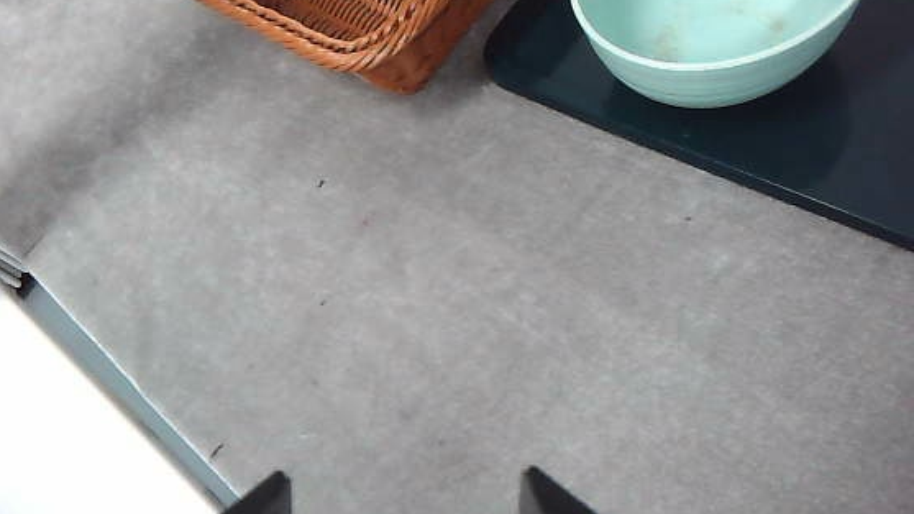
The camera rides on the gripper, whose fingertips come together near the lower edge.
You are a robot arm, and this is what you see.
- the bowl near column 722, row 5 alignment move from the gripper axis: Right 157 mm and up 82 mm.
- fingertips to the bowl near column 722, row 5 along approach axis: 290 mm.
